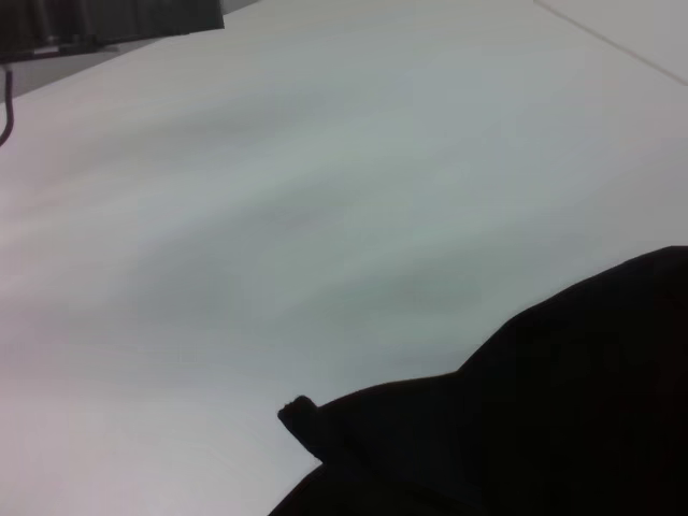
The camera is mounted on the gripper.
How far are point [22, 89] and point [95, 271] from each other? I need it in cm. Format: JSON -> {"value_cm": 27.5}
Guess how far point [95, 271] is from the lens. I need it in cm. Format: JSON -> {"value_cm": 41.7}
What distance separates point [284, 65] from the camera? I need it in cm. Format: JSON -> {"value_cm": 54.8}
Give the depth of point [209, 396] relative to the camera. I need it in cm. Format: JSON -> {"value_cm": 33.6}
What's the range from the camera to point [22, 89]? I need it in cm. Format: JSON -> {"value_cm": 59.4}
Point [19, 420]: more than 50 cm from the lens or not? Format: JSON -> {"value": false}
